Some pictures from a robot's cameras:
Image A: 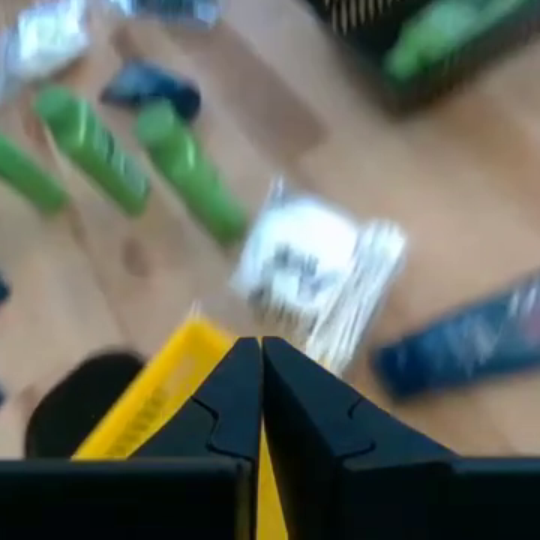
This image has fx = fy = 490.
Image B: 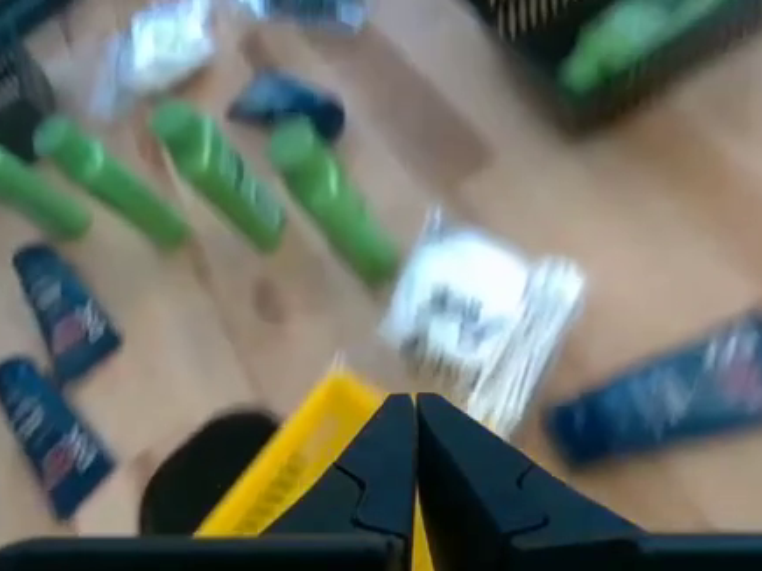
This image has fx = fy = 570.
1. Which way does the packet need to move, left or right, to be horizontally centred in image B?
Left
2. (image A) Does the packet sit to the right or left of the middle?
Right
